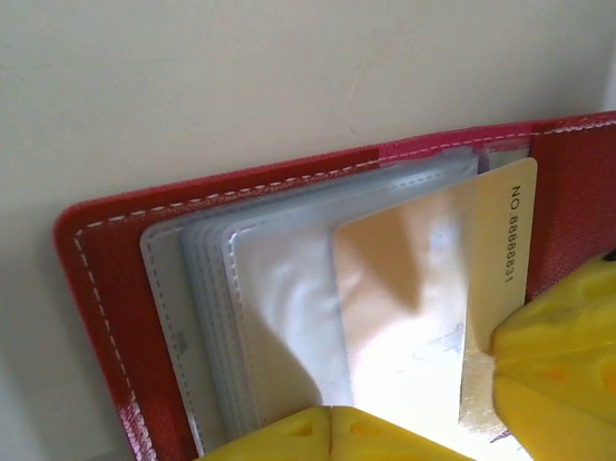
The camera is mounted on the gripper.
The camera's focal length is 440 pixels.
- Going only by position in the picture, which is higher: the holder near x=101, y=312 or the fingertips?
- The holder near x=101, y=312
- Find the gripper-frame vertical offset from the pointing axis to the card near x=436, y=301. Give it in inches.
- Up: 0.9 inches
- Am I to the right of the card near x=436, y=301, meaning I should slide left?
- No
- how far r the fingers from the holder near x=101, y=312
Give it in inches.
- 2.0 inches
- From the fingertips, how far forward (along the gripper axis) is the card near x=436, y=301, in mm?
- 15 millimetres
